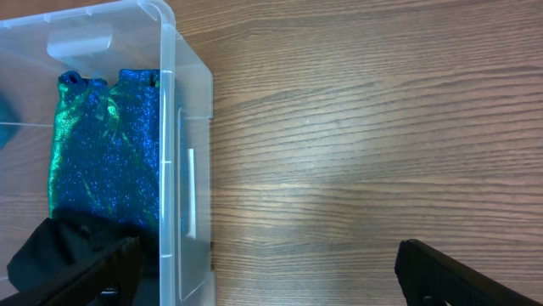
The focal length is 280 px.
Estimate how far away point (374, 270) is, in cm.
32.5
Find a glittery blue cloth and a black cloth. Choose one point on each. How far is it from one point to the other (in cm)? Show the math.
Glittery blue cloth: pixel (106, 141), depth ≈ 34.1 cm
Black cloth: pixel (72, 236), depth ≈ 32.6 cm
Gap across the image ≈ 11.9 cm
Depth gap = 34.1 - 32.6 = 1.5 cm
Total distance = √(gap across the image² + depth gap²) = √(11.9² + 1.5²) = 12.0 cm
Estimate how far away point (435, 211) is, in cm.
31.5
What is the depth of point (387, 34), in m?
0.34
